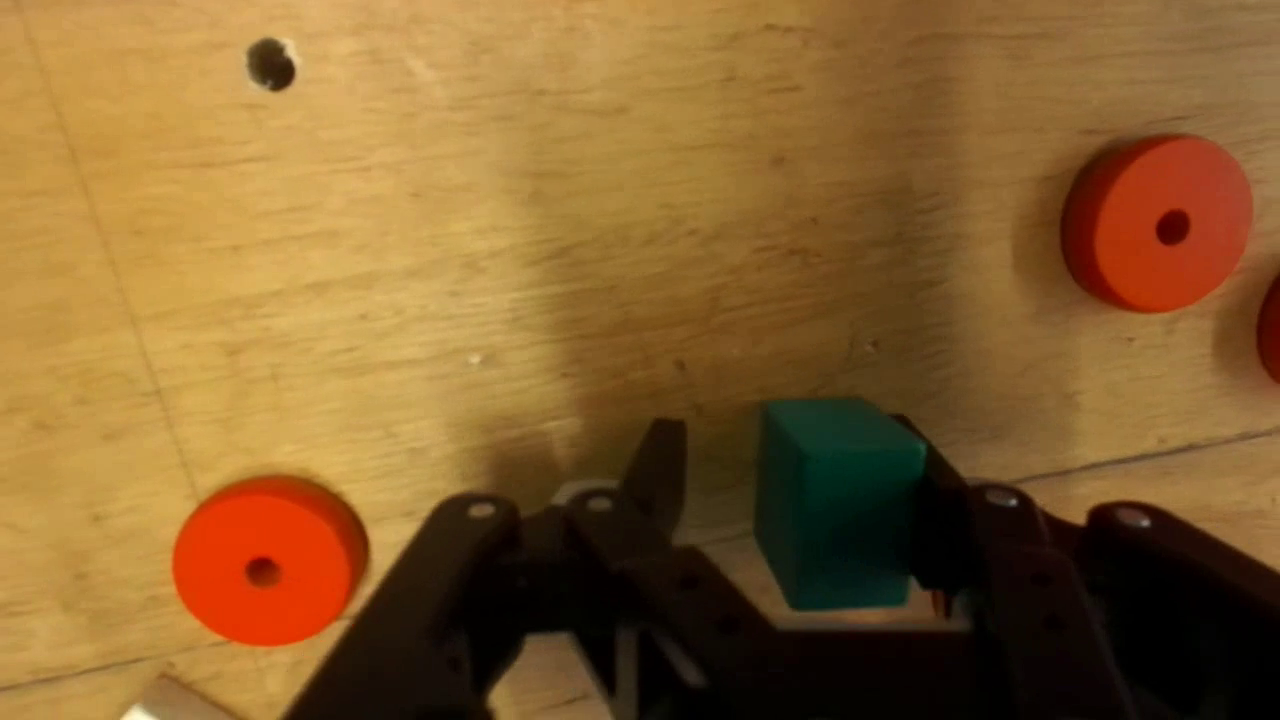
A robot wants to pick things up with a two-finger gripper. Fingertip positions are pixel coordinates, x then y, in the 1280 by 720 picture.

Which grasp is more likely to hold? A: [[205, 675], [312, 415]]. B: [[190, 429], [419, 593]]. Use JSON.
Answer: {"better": "A", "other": "slips"}

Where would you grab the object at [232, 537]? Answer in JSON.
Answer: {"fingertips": [[152, 477], [388, 629]]}

